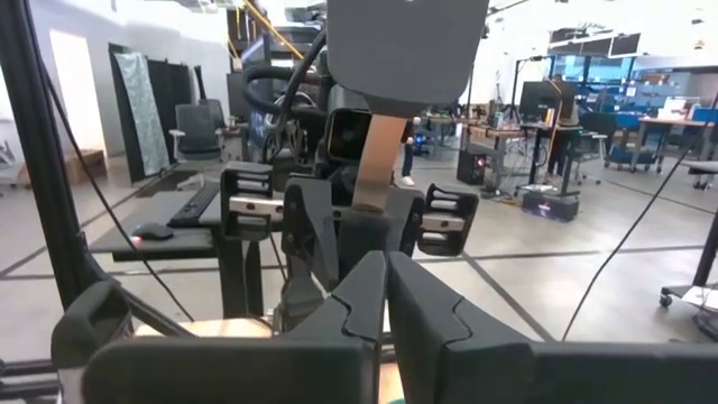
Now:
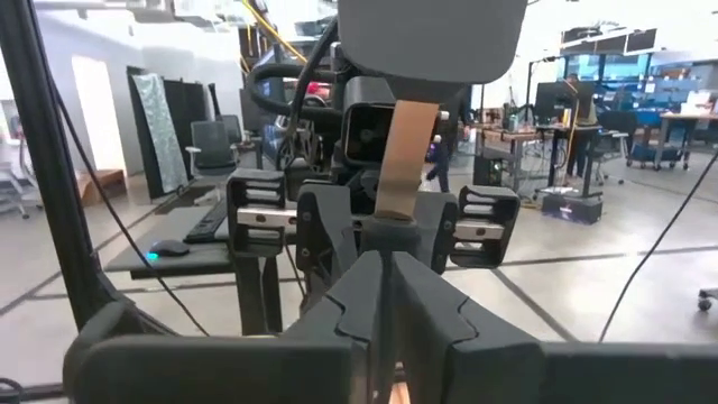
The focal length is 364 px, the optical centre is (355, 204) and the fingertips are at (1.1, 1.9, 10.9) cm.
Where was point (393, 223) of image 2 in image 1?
[367, 214]
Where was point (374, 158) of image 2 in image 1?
[353, 157]
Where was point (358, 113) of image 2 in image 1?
[340, 117]
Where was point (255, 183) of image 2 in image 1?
[246, 174]
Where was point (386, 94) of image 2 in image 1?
[364, 106]
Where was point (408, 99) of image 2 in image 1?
[382, 113]
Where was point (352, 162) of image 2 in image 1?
[334, 158]
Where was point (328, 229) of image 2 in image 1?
[311, 217]
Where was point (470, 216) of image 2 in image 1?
[436, 209]
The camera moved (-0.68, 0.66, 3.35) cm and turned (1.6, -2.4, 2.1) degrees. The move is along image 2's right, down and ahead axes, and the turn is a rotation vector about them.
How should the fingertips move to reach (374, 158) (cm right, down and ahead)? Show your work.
Match in image 1: (353, 157)
Lens distortion: small
Corrected for the turn = (353, 157) rotated by (-1.6, 2.4, -2.1) degrees = (367, 167)
Parallax in y = 167 − 158 = 9 px, too small to triangulate
Depth ≈ 23.3 cm
Right of the camera = (x − centre x) × depth ÷ focal length = (374 − 355) × 23.3 ÷ 364 = 1.2 cm
Down from the camera = (y − centre y) × depth ÷ focal length = (158 − 204) × 23.3 ÷ 364 = -2.9 cm
Offset = (right, down, depth) − fingertips = (1.2, -2.9, 23.3) − (1.1, 1.9, 10.9) = (0.1, -4.8, 12.4) cm
Between the fingers? no
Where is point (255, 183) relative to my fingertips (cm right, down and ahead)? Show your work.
Match in image 1: (246, 174)
Lens distortion: small
Corrected for the turn = (246, 174) rotated by (-1.6, 2.4, -2.1) degrees = (262, 188)
Parallax in x = 262 − 255 = 7 px, too small to triangulate
Depth ≈ 22.4 cm
Right of the camera = (x − centre x) × depth ÷ focal length = (255 − 355) × 22.4 ÷ 364 = -6.2 cm
Down from the camera = (y − centre y) × depth ÷ focal length = (183 − 204) × 22.4 ÷ 364 = -1.3 cm
Offset = (right, down, depth) − fingertips = (-6.2, -1.3, 22.4) − (1.1, 1.9, 10.9) = (-7.3, -3.2, 11.5) cm
Between the fingers? no
